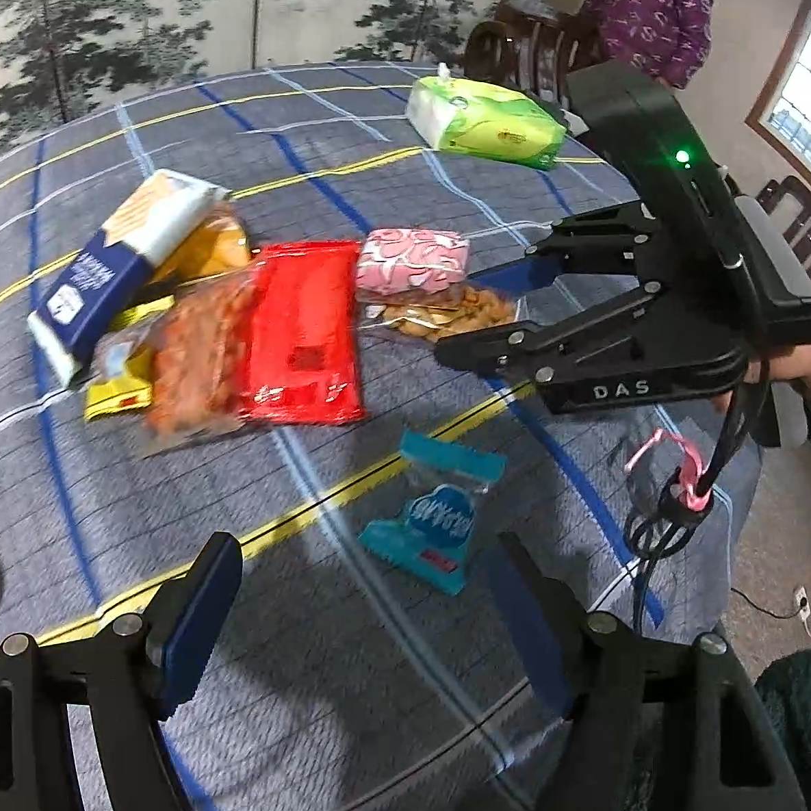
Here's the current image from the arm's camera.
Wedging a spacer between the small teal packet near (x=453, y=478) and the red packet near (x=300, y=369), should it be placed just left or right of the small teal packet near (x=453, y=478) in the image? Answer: left
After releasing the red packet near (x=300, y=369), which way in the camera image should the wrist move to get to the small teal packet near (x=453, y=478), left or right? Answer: right
